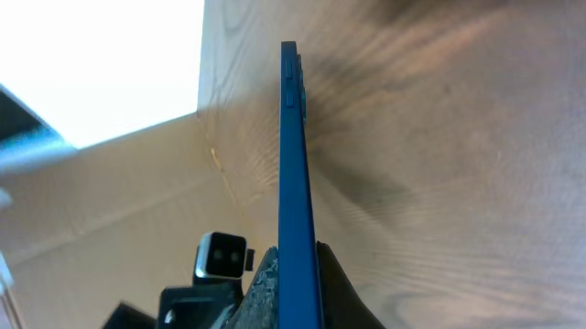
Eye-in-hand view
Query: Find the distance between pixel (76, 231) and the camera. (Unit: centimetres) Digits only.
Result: 76.5
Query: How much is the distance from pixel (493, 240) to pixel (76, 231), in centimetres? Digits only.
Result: 90.2
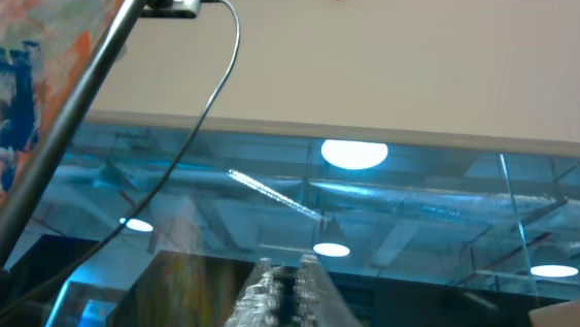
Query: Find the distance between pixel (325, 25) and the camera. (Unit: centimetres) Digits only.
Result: 130.1
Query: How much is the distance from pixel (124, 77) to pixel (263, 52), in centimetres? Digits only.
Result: 56.4
